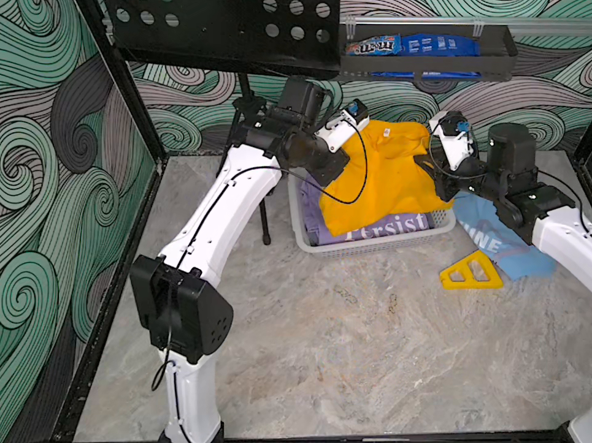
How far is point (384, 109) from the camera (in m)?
1.180
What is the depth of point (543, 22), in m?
0.978
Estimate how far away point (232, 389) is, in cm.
83.8
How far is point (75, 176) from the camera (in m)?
0.906
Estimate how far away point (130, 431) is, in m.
0.793
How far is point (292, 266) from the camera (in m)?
1.013
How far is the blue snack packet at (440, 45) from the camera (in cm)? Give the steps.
Actual size ≈ 16.6 cm
Edges: (401, 45), (479, 45)
Size in pixels = 479 − 401 = 78 px
Focal length ≈ 450 px
Distance from the camera = focal length × actual size ÷ size in pixels = 450 × 16.6 ÷ 78 = 95.8 cm
